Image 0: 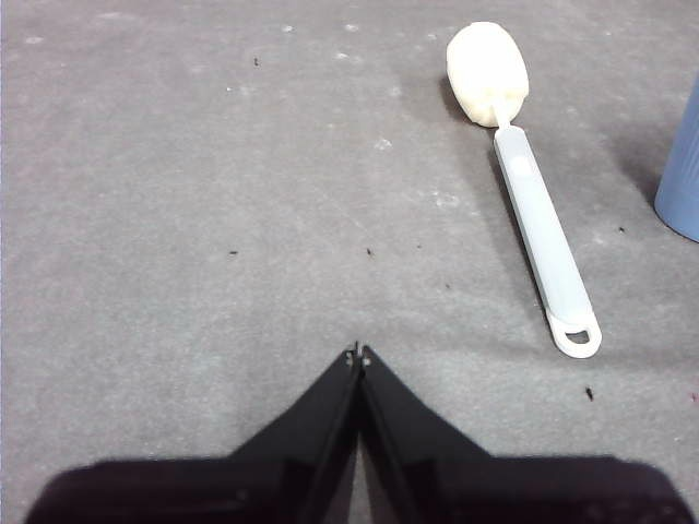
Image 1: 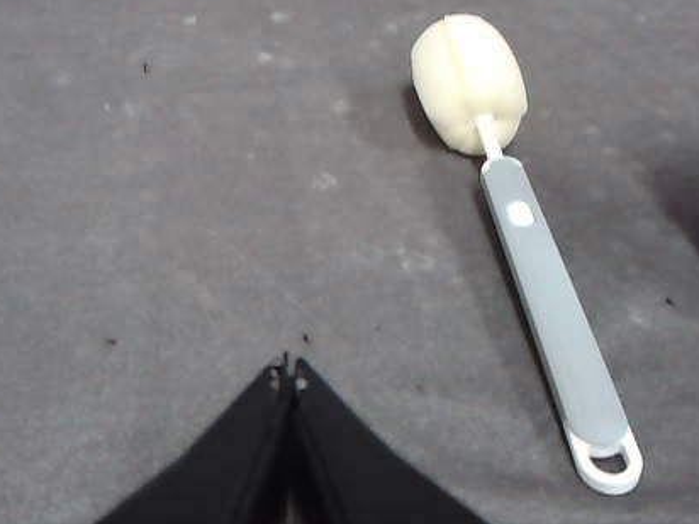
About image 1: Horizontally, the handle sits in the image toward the right.
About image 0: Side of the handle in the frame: right.
